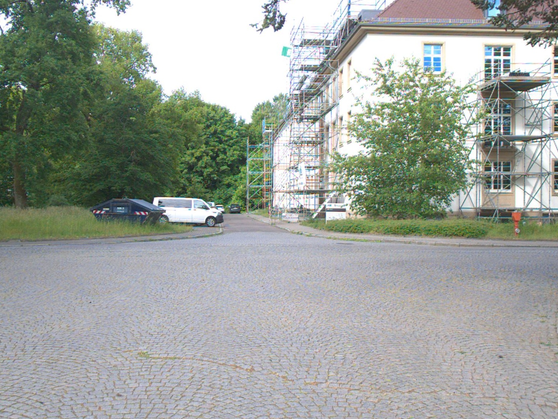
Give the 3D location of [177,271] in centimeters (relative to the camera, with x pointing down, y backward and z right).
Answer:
(131, -1406, -224)

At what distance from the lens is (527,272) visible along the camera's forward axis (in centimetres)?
1544

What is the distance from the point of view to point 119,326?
7.82 meters

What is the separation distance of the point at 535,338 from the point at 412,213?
27731mm

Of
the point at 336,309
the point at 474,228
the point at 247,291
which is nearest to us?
the point at 336,309

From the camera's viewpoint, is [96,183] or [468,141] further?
[96,183]

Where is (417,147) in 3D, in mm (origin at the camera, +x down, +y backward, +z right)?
(-3082, -33643, 7220)

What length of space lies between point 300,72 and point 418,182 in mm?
24698

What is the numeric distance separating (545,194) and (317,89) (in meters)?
20.0

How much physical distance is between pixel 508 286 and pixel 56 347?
8.94m

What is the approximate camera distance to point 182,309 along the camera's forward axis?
30.1ft

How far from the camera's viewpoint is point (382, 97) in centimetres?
4012

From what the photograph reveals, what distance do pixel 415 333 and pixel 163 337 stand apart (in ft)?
9.76

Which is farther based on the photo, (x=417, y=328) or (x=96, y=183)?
(x=96, y=183)

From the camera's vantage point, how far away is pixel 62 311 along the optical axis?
8.95m

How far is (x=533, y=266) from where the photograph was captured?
16.6 metres

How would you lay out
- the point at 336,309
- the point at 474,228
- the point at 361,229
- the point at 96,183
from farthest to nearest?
the point at 96,183, the point at 361,229, the point at 474,228, the point at 336,309

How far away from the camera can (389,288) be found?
11.8 metres

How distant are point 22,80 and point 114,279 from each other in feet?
110

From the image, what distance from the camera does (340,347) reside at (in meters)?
6.89

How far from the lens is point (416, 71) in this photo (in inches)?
1383

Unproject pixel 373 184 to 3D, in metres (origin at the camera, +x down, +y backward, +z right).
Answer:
(-1.29, -35.11, 5.16)
